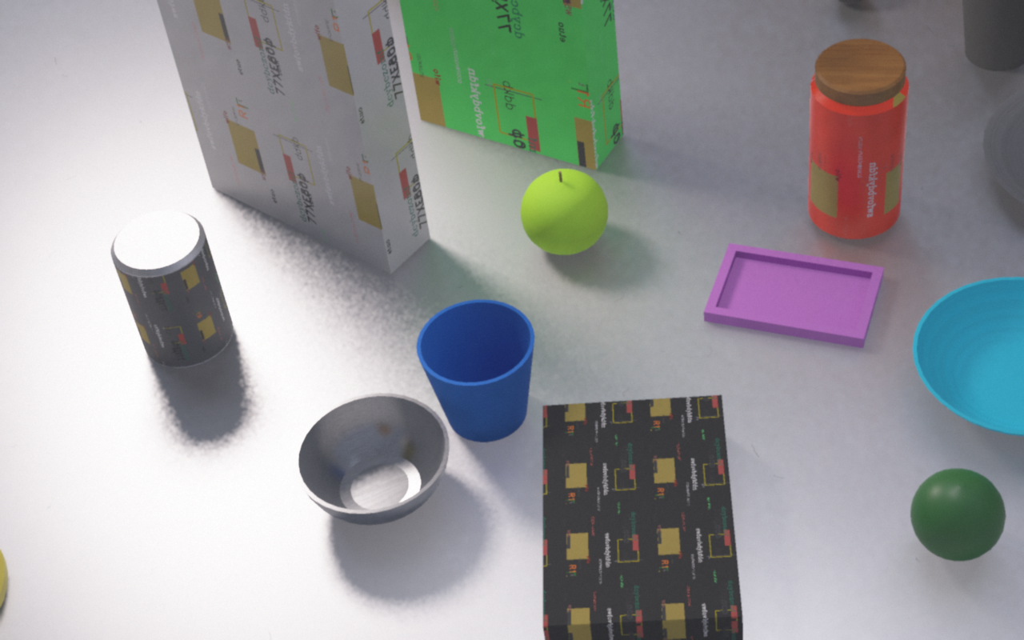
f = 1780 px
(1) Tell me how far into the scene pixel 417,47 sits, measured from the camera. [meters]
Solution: 1.55 meters
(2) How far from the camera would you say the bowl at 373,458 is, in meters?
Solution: 1.33 meters
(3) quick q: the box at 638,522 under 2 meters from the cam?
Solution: yes
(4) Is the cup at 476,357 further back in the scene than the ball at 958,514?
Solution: yes
